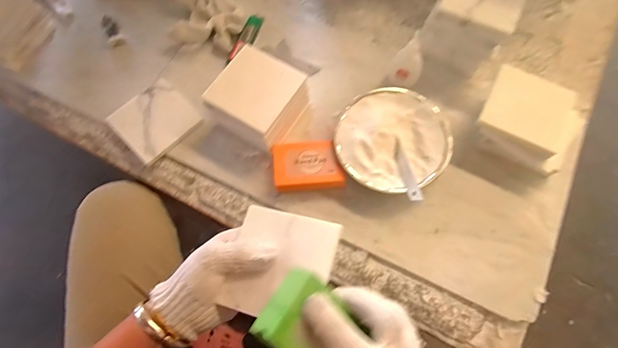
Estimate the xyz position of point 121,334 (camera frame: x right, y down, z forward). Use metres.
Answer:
(-0.176, 0.151, 0.362)

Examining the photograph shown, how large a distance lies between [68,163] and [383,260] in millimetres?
1412

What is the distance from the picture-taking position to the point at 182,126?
54.8 centimetres

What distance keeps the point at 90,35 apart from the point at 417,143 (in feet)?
1.81

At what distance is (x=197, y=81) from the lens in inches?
22.71

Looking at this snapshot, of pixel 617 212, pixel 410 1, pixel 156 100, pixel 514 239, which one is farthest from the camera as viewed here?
pixel 617 212

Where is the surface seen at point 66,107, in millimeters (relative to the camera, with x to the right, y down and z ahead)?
(-369, -101, 580)

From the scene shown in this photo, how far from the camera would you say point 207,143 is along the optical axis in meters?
0.55

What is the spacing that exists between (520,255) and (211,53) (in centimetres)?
53.1

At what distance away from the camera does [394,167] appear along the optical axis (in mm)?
484

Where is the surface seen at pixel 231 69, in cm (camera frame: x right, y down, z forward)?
(-10.3, -13.8, 49.6)

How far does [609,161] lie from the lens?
142.6 cm

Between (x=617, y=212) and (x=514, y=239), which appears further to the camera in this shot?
(x=617, y=212)

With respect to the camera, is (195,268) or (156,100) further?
(156,100)

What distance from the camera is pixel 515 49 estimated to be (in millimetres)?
588

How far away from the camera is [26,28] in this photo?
601mm

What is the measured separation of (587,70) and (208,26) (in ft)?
1.99

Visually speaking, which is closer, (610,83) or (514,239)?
(514,239)

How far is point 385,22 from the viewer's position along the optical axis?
2.032 feet

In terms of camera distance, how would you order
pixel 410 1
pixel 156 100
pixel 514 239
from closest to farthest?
pixel 514 239, pixel 156 100, pixel 410 1

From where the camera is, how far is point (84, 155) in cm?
146.6

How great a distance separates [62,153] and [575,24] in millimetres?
1619

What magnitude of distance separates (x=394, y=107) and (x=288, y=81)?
14.8 cm
